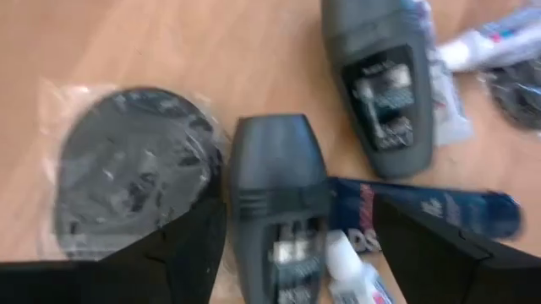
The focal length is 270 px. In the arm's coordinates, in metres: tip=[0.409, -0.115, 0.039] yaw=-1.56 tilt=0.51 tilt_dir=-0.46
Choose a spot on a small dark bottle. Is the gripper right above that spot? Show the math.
Small dark bottle: at (275, 203)
Where the gripper would land: (298, 203)
Offset right in the image ≈ -0.010 m
Offset up in the image ≈ 0.000 m
Image right, in the arm's axes = (cos(yaw), sin(yaw)) = (cos(-1.56), sin(-1.56)) = (0.011, -1.000)
Image up, in the arm's axes = (-sin(yaw), cos(yaw)) = (1.000, 0.011)
Move = offset right · image right + offset up · image up = -0.010 · (0.011, -1.000) + 0.000 · (1.000, 0.011) = (0.000, 0.010) m
New position = tip + move = (0.409, -0.115) + (0.000, 0.010) = (0.409, -0.105) m
Distance to move = √(0.000² + 0.010²) = 0.010 m
Lined up (within 0.02 m)? 0.010 < 0.02, so yes
